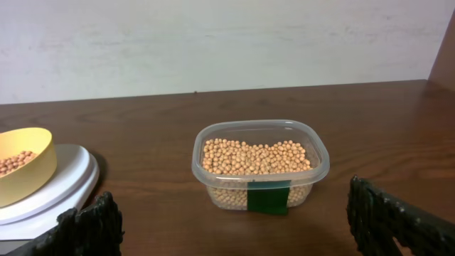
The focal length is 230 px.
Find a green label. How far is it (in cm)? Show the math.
Position in the image: (268, 197)
Edge pixels: (247, 197), (288, 197)
Apparent size = 288 - 247 = 41 px
Real size: about 4.8 cm
Distance = focal length * real size / apparent size = 230 * 4.8 / 41 = 26.9 cm
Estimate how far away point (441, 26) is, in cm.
54.8
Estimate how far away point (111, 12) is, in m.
0.512
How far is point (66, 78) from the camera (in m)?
0.587
